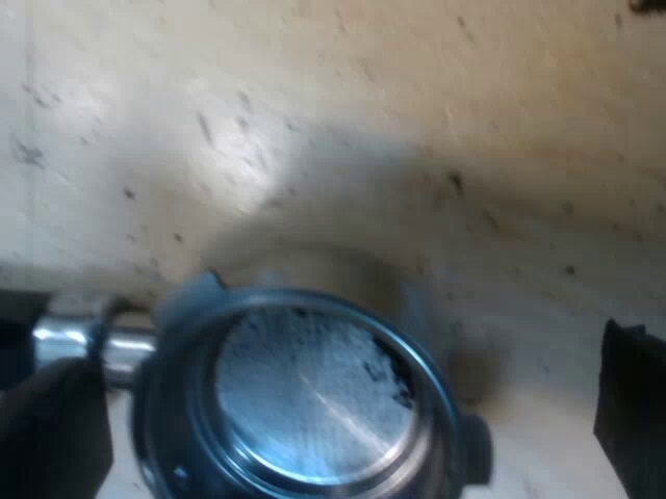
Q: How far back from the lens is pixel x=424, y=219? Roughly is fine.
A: 0.13 meters
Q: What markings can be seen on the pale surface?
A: The pale surface is marked with scattered small dark specks and smudges.
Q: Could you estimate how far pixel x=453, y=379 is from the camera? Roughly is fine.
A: 0.14 meters
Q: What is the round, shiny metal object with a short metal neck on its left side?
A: It is an espresso portafilter.
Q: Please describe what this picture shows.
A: The picture shows a metal espresso portafilter with a nearly empty filter basket above a pale, speckled surface, with dark gripper parts at the lower edges.
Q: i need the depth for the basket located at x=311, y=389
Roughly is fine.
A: 0.13 meters
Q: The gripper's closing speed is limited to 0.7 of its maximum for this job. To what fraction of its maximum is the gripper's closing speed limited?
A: The gripper's closing speed is limited to 0.7 of its maximum.
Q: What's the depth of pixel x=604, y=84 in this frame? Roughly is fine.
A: 0.12 meters
